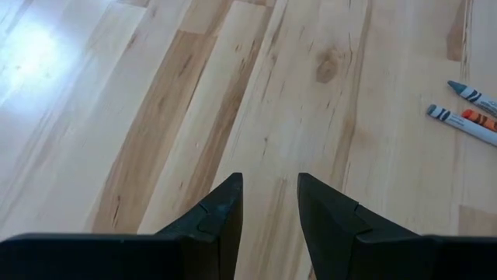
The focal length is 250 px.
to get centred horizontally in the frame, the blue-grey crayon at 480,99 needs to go left.
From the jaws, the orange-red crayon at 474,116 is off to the right as seen in the photo.
